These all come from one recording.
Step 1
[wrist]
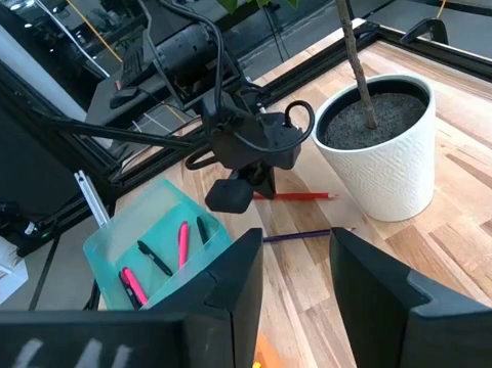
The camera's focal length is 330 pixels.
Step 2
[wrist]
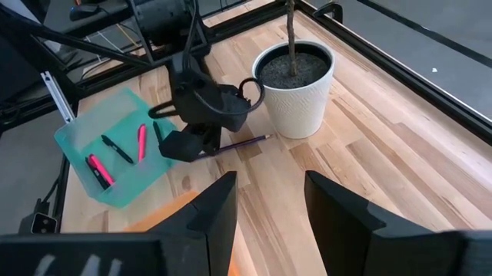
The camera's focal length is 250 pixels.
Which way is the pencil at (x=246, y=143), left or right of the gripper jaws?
Left

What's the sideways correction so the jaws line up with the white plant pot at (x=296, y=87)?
Right by 61 mm

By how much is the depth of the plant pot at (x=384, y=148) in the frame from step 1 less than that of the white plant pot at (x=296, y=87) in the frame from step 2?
83 mm

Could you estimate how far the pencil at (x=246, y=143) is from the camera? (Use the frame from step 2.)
495 mm

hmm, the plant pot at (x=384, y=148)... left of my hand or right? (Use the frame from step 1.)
Right

